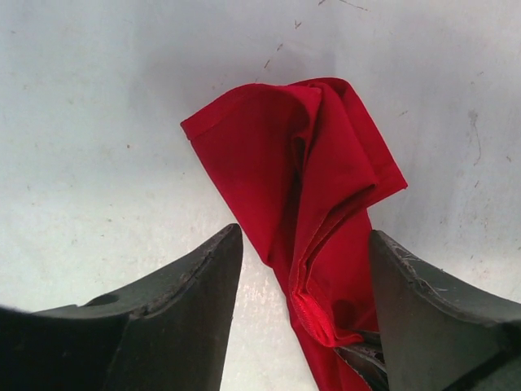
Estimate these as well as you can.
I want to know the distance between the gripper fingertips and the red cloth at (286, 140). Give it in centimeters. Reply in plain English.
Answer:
Around 5.7 cm, I'd say.
